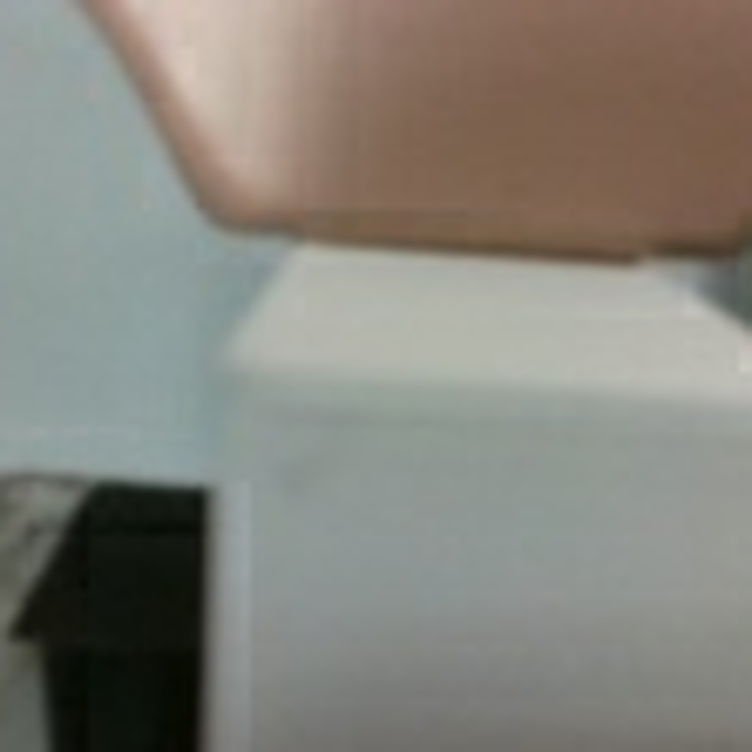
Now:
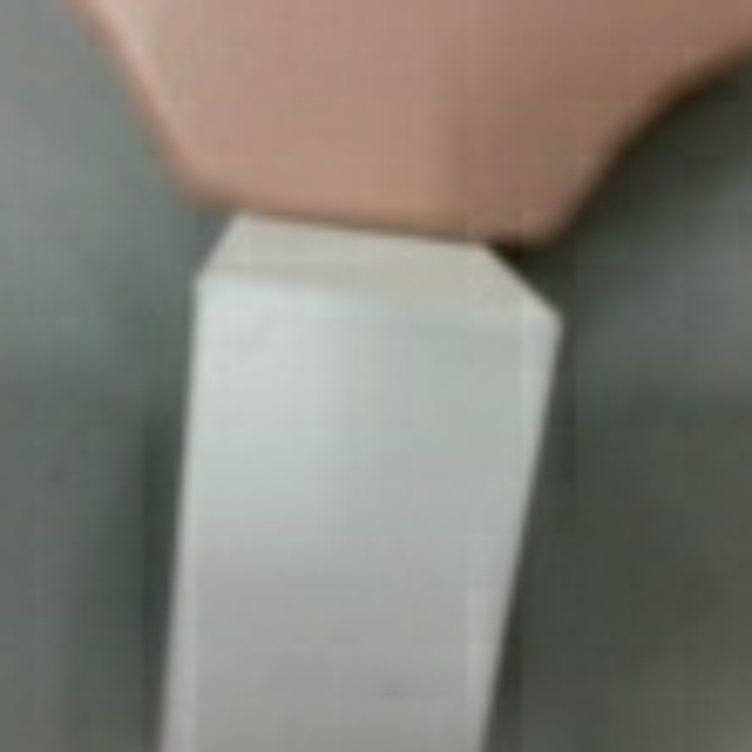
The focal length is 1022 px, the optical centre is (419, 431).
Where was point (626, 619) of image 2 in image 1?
out of view
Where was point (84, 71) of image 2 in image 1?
out of view
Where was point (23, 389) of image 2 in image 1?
out of view
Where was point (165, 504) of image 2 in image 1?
out of view
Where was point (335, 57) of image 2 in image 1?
out of view
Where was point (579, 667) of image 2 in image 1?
out of view
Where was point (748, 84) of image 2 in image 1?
out of view
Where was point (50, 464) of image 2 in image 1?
out of view
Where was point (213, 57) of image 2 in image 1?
out of view
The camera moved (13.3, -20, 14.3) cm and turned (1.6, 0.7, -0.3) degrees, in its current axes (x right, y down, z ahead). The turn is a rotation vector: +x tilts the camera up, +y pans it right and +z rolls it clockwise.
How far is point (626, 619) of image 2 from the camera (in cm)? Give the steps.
In image 1: out of view, so can't triangulate
Depth by eye ~ 11.1 cm
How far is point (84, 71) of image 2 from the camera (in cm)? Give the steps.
In image 1: out of view, so can't triangulate
Depth by eye ~ 9.2 cm
